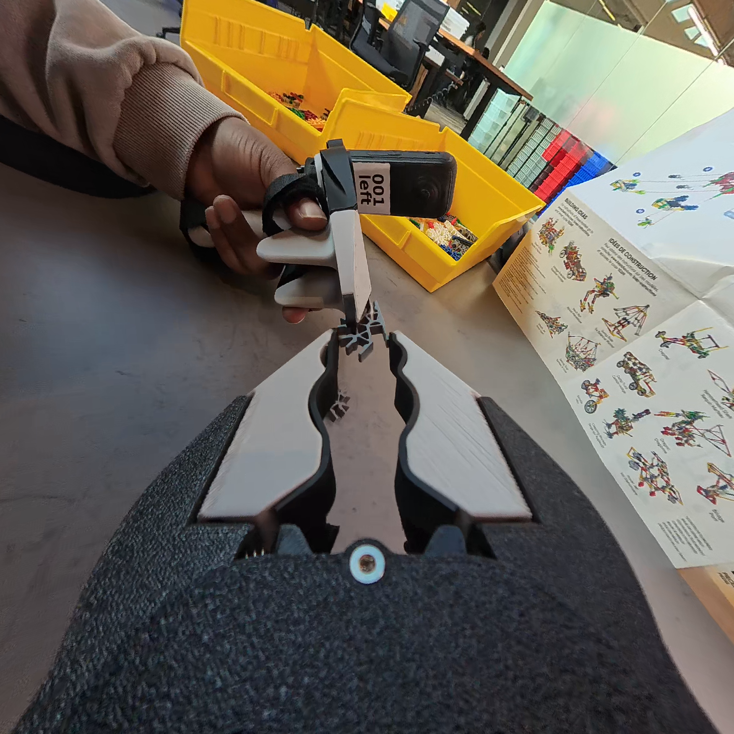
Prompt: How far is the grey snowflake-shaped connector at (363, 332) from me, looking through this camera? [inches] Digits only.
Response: 5.8

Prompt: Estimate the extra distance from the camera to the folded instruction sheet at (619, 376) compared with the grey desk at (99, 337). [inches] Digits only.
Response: 5.5

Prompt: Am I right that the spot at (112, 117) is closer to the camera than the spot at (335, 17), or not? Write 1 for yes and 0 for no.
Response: 1

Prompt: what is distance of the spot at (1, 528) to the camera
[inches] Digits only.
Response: 4.6

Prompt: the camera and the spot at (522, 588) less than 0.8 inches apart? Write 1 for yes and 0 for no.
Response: 0

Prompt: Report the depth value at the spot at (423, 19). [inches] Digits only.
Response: 109.7

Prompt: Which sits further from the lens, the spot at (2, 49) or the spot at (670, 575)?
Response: spot at (670, 575)

